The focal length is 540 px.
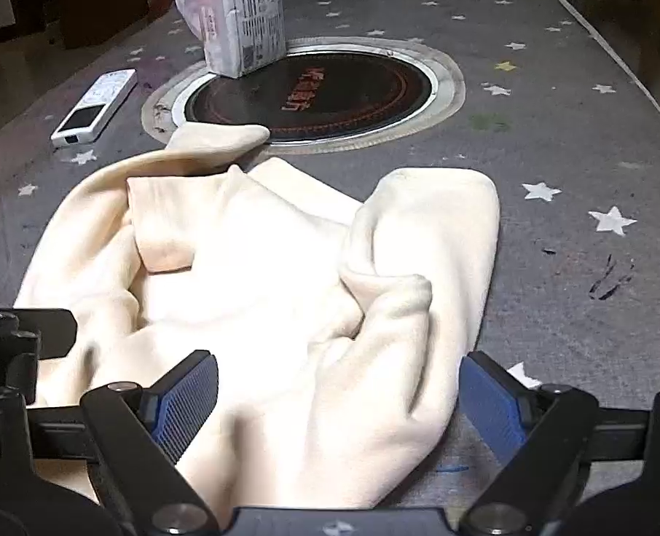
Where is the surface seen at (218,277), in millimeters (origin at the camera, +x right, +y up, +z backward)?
(-56, -5, -266)

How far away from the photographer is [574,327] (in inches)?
9.48

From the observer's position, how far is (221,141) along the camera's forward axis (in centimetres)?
38.6

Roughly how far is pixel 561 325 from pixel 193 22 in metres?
0.49

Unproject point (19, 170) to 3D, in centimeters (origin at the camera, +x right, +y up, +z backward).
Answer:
(-27.8, 8.2, -42.0)

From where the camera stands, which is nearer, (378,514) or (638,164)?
(378,514)

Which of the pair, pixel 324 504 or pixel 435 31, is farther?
pixel 435 31

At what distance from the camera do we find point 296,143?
0.41m

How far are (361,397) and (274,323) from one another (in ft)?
0.23

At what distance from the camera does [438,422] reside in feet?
0.57

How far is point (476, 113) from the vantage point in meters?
0.43

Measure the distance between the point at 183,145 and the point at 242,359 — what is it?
0.23 m

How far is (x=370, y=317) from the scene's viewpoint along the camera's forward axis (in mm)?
185

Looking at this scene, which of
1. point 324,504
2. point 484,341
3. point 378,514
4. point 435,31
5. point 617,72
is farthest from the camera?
point 435,31

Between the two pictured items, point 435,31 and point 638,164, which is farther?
point 435,31

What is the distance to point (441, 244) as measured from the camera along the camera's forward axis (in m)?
0.25

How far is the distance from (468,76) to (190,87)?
28.8 centimetres

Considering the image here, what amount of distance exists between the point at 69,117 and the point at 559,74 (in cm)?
49.2

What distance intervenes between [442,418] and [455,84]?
38.3cm

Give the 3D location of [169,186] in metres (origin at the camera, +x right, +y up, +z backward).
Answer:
(-0.093, 0.046, -0.302)

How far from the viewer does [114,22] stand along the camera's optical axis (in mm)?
3471

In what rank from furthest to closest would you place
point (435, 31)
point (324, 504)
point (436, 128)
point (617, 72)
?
point (435, 31) → point (617, 72) → point (436, 128) → point (324, 504)

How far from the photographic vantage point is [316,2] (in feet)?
2.60
